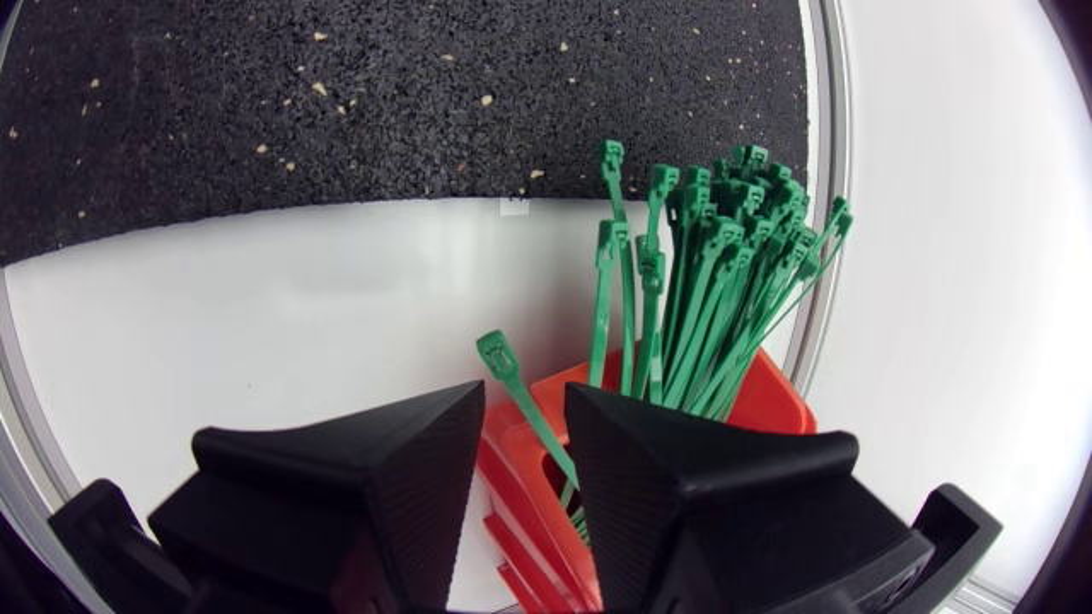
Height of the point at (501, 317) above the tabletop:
0 millimeters
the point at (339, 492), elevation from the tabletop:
122 millimeters
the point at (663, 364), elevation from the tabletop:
74 millimeters
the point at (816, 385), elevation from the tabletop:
48 millimeters
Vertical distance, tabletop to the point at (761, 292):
94 millimeters
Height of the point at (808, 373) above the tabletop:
37 millimeters
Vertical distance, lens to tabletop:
155 millimeters
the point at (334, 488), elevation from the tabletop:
121 millimeters
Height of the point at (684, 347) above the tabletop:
79 millimeters
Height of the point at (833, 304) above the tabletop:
38 millimeters
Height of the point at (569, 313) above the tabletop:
0 millimeters
